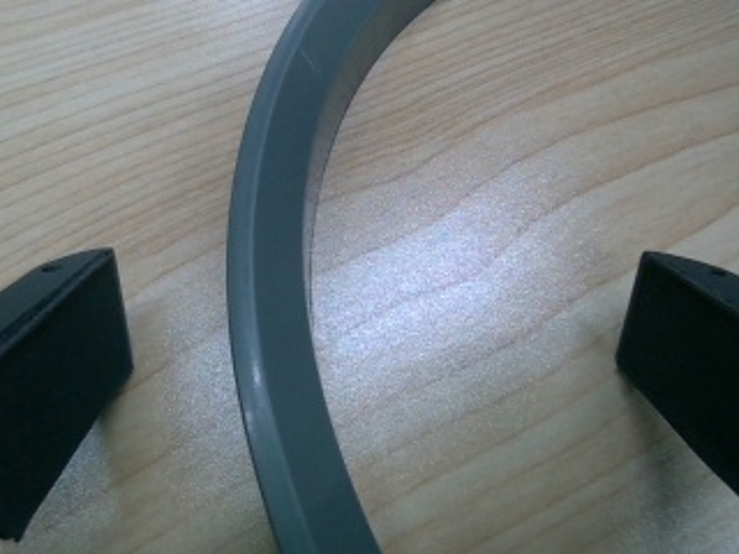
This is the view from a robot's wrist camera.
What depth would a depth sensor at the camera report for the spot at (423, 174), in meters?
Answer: Approximately 0.114 m.
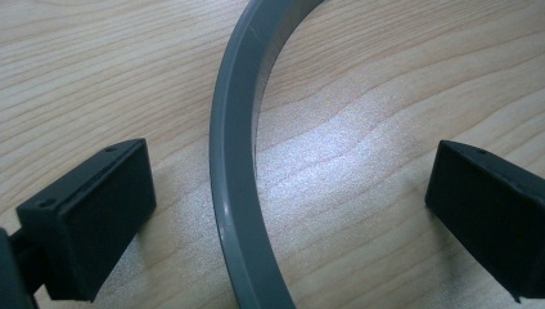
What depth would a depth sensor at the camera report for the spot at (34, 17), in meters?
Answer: Approximately 0.127 m.
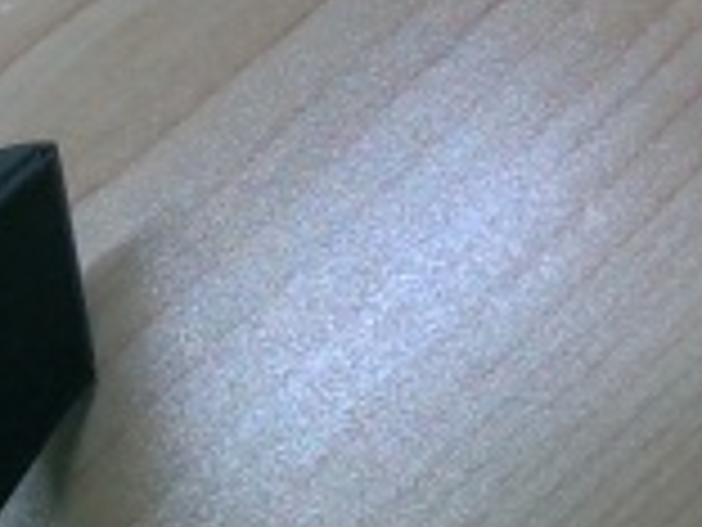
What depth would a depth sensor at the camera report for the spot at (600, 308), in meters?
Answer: Approximately 0.097 m.
